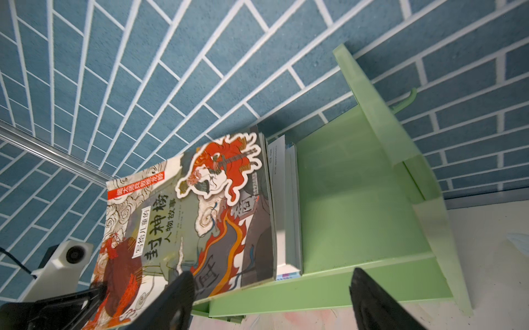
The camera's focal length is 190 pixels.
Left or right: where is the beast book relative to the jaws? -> left
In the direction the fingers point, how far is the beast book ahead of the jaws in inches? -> 5
